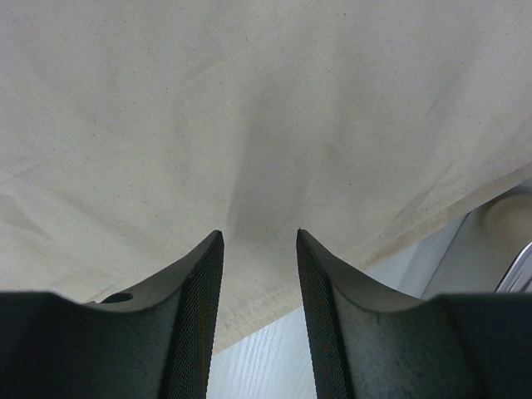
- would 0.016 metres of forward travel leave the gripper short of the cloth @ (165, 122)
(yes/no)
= Yes
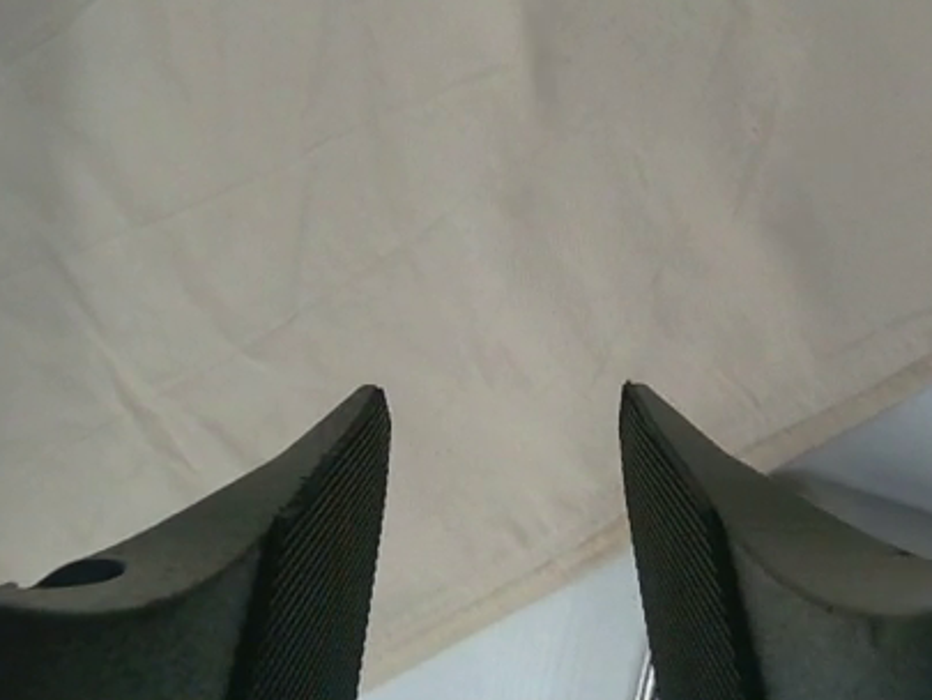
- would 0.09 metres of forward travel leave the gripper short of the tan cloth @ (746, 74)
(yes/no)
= Yes
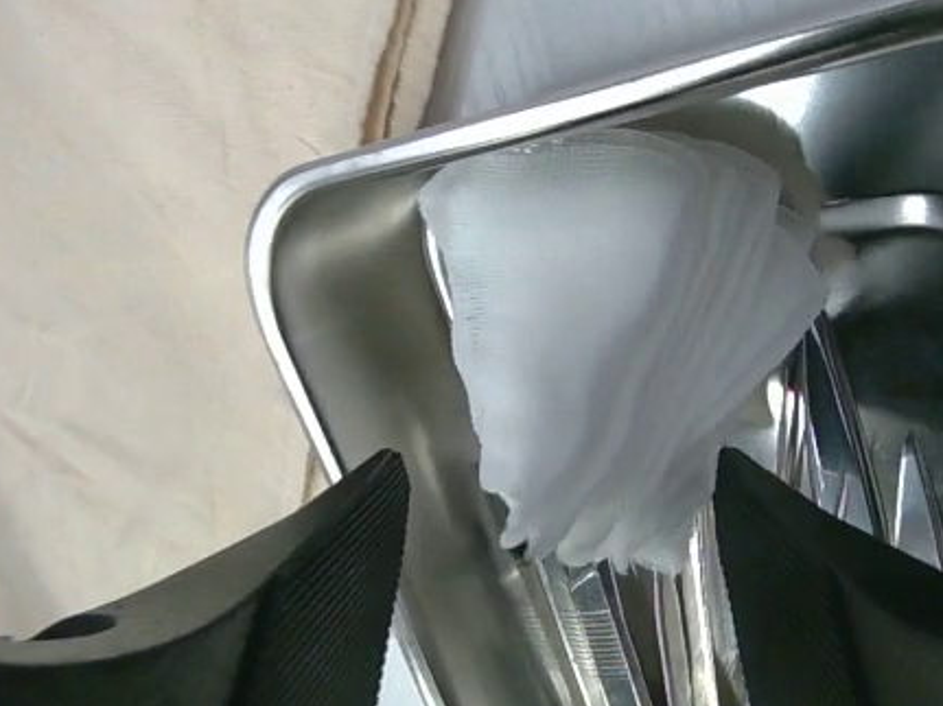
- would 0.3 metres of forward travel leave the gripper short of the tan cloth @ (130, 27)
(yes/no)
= No
